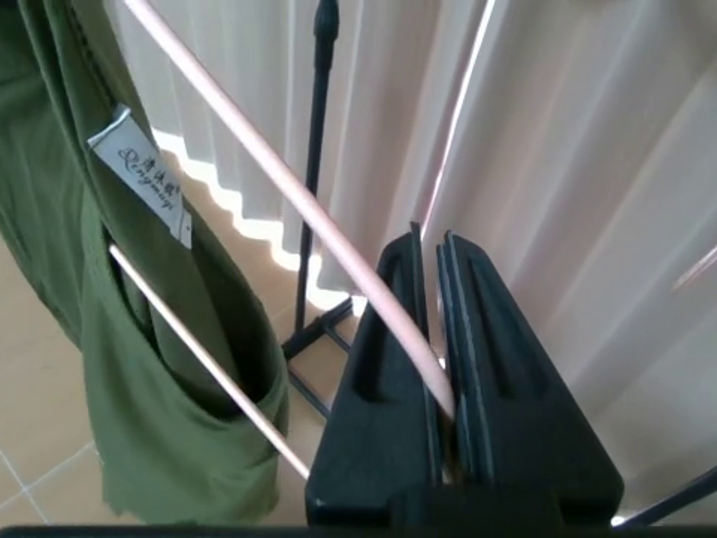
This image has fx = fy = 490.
Operator: Can you estimate how far the surface at (218, 223) is from the surface at (280, 325)? Roughly is fine.
Robot: A straight line from the surface at (280, 325) to the surface at (218, 223) would be 16 inches long.
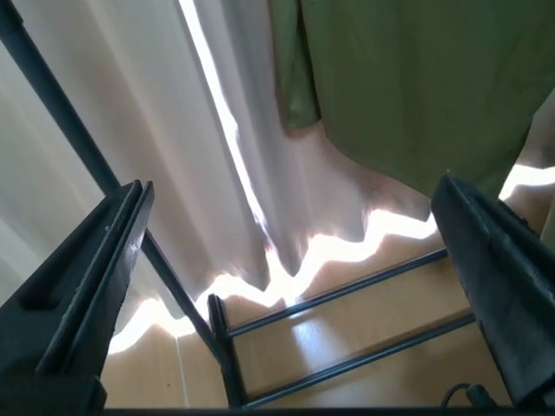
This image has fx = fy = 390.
Operator: Can you estimate how far the surface at (487, 282) is from the surface at (49, 244)? Roughly is fine.
Robot: A straight line from the surface at (49, 244) to the surface at (487, 282) would be 29 inches long.
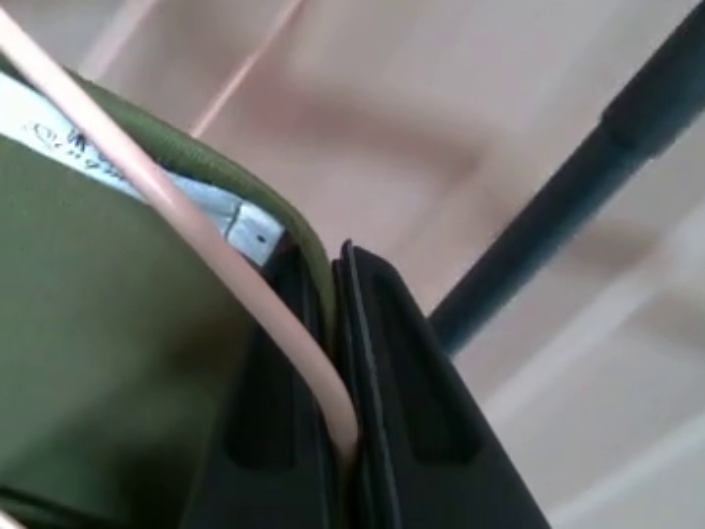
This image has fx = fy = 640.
Operator: Can you estimate how far the surface at (222, 67) is from the surface at (637, 40)? Roughly is fine.
Robot: A straight line from the surface at (637, 40) to the surface at (222, 67) would be 9 inches long.
